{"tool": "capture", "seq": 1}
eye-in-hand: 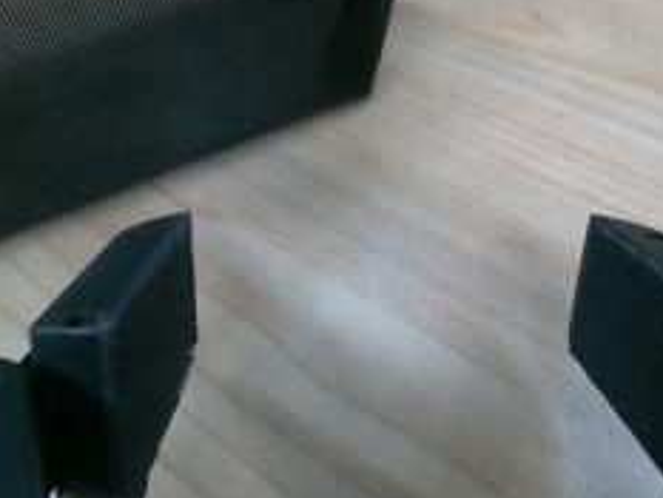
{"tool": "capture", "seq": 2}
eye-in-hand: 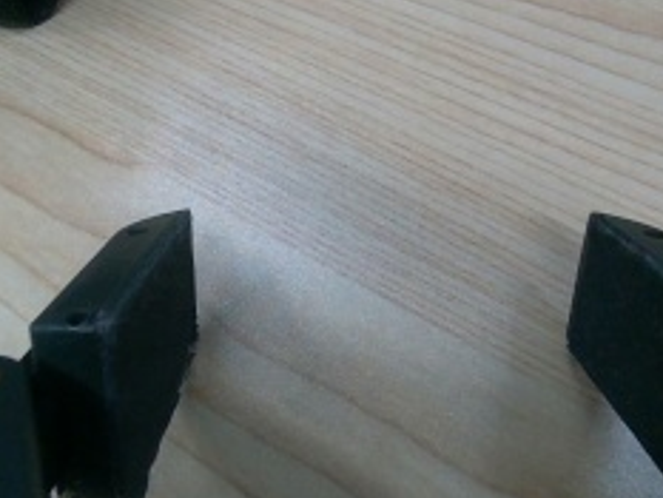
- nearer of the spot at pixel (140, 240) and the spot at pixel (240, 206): The spot at pixel (140, 240)
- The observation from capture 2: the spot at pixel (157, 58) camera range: 0.135 m
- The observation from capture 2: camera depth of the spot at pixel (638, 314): 0.077 m
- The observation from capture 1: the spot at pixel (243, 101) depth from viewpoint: 0.138 m
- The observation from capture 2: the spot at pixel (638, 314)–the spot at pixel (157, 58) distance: 0.109 m
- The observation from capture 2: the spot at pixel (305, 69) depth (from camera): 0.134 m
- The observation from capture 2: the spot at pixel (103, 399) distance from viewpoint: 0.061 m
